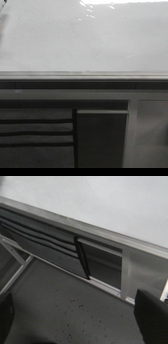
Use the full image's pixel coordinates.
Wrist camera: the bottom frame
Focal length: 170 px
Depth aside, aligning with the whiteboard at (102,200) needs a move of 51 mm to the right and 56 mm up.
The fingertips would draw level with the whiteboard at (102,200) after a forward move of 229 mm.
